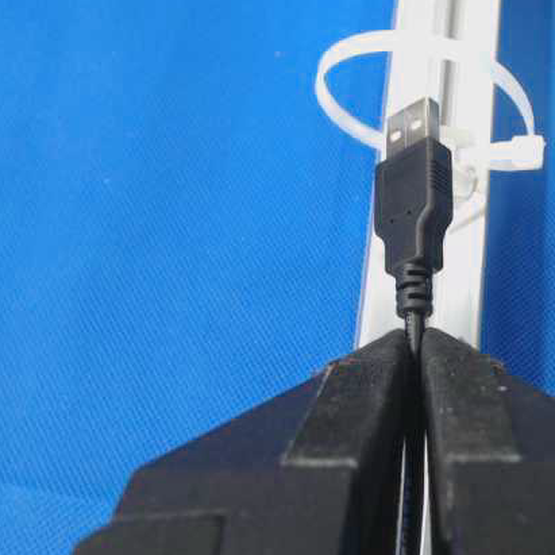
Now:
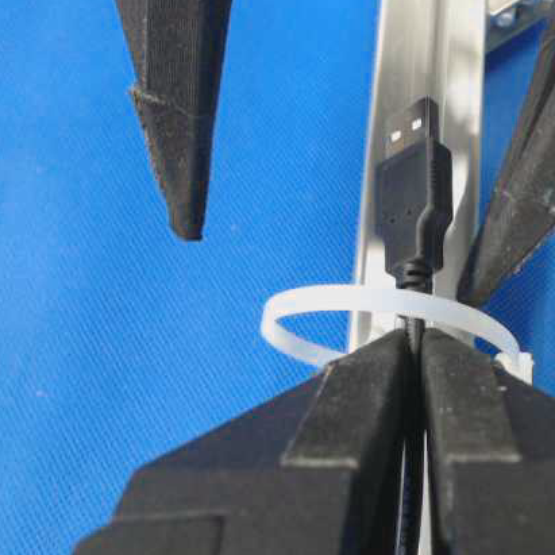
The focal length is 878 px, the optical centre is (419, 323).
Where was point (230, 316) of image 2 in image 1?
[272, 130]
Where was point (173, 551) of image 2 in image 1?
on the gripper
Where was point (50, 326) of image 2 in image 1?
[113, 130]
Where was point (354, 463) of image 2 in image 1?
on the gripper
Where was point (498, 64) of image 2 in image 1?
out of view
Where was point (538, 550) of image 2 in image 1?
on the gripper
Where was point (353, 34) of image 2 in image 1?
out of view
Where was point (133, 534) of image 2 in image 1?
on the gripper
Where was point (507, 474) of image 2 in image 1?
on the gripper
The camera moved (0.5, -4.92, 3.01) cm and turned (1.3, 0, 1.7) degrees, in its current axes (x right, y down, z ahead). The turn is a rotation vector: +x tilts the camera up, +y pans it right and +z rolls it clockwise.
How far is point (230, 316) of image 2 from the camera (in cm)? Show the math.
In image 1: (272, 130)
Lens distortion: small
With the camera's turn undone = (272, 130) rotated by (-1.3, 0, -1.7) degrees = (267, 155)
Parallax in y = 155 - 316 = -161 px
Pixels from centre = 155 - 323 = -168 px
Depth = (focal length · move down - pixels from centre · move ahead) / parallax = (878 · (-4.92) - (-168) · 3.01) / (-161) = (-4319.76 - (-505.68)) / (-161) = -3814.08 / (-161) = 23.7 cm
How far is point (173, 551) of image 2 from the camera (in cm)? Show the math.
In image 1: it moves with the camera, so can't triangulate
Estimated depth ≈ 6.9 cm
